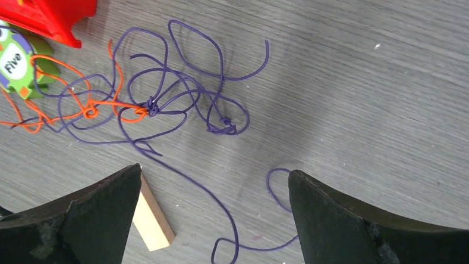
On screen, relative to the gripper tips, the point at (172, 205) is lower.
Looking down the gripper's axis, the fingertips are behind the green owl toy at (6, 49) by 11.9 cm.
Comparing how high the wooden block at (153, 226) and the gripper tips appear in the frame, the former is lower.
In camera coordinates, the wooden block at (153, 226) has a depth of 23.9 cm.
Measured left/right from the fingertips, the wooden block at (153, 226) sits 5.8 cm to the left.
